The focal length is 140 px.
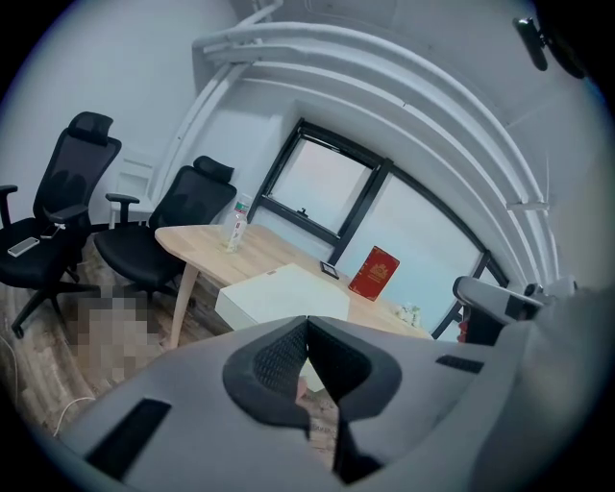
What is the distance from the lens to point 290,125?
1.085 m

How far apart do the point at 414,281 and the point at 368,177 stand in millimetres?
1118

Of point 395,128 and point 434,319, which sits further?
point 434,319

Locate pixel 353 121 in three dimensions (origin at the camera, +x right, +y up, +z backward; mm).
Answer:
(361, 965, -901)

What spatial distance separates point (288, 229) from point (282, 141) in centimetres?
82.2

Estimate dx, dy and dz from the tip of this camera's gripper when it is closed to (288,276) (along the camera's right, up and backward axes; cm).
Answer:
(-6.1, -3.8, -30.6)

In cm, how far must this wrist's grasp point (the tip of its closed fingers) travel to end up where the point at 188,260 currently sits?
39.6

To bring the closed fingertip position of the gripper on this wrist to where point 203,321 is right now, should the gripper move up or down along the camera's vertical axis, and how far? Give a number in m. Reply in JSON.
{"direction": "down", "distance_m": 0.485}

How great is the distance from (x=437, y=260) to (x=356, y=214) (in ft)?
3.295

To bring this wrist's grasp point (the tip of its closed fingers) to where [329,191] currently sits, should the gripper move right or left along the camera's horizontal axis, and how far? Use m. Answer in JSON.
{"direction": "right", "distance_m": 0.199}

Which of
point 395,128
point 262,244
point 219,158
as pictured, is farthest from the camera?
point 219,158

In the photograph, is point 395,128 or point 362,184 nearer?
point 395,128

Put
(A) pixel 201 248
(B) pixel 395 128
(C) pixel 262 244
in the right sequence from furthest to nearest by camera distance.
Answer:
(B) pixel 395 128
(C) pixel 262 244
(A) pixel 201 248

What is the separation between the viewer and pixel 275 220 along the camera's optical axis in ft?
4.509

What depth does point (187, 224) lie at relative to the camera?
2.771 ft

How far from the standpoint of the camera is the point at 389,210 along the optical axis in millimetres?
1214

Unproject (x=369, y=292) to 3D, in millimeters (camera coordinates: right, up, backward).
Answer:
(344, -262, -739)

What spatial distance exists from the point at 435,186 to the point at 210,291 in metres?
2.207

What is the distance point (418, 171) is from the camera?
99.6 centimetres

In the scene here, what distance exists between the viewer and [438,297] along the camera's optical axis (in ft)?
4.009

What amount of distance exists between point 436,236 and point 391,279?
64.0cm

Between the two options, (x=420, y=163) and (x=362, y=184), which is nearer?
(x=420, y=163)

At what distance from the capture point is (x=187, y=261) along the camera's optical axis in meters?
0.331

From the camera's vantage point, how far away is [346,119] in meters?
0.913

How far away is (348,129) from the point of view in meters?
1.019

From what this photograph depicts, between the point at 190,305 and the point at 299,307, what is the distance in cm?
107.3

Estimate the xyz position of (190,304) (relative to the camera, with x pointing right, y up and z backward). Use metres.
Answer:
(-0.872, -0.446, -0.875)
